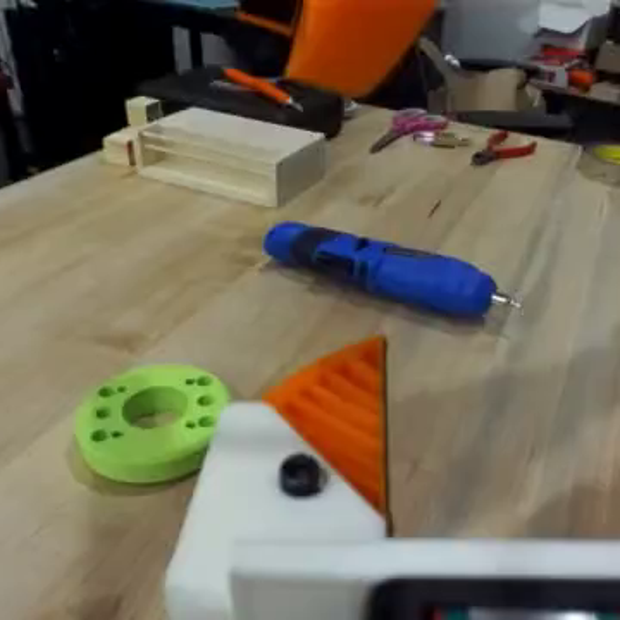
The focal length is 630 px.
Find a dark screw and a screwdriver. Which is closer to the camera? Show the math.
Dark screw: pixel (300, 471), depth ~ 15.5 cm
Screwdriver: pixel (429, 281), depth ~ 49.5 cm
Depths: 15.5 < 49.5
Closer to the camera: dark screw
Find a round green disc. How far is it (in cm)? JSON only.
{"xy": [147, 415], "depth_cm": 39.1}
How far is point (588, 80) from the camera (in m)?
2.18
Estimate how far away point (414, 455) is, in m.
0.38
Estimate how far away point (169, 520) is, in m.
0.33
